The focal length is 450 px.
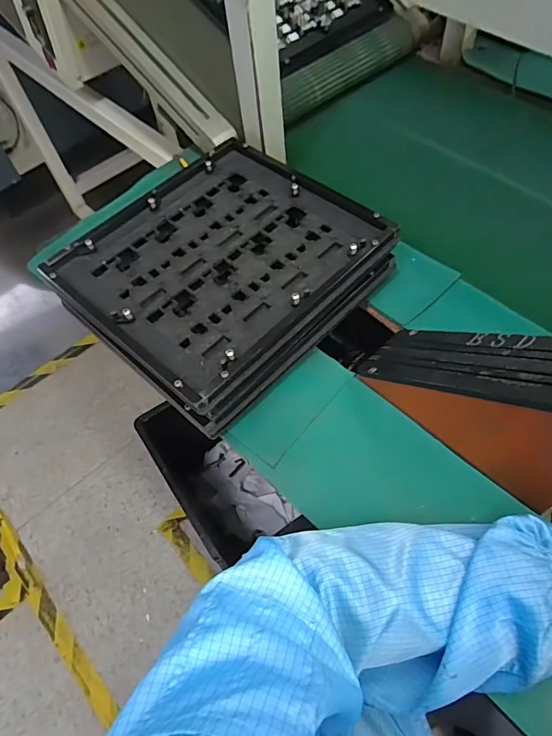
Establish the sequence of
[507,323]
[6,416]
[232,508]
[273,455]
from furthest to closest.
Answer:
[6,416], [232,508], [507,323], [273,455]

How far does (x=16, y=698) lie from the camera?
92.9 cm

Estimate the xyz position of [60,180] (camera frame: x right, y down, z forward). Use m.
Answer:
(-0.678, -0.581, 1.542)

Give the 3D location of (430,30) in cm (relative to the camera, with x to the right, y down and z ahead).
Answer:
(25.6, -54.5, 79.3)

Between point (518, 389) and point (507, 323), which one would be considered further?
point (507, 323)

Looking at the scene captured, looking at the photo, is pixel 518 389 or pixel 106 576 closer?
pixel 518 389

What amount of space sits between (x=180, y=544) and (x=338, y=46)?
40.95 inches

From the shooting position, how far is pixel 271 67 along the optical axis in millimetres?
564

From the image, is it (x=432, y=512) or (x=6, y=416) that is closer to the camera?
(x=432, y=512)

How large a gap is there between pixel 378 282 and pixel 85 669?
104.3 cm

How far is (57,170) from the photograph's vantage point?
1.52 meters

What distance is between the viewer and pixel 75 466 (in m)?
1.23

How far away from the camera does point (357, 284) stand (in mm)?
497

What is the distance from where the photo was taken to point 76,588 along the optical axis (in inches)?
40.96

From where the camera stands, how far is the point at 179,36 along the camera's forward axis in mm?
701

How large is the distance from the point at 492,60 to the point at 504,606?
2.667 feet

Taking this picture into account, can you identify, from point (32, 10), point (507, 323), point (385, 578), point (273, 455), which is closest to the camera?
point (385, 578)

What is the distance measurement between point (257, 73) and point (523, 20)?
276 millimetres

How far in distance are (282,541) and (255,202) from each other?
0.39 m

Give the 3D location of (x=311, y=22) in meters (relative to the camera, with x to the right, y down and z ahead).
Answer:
(0.057, -0.520, 0.750)

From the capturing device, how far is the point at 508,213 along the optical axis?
1.998 ft

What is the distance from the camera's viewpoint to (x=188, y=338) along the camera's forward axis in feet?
1.48

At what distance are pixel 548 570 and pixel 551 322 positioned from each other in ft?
1.25
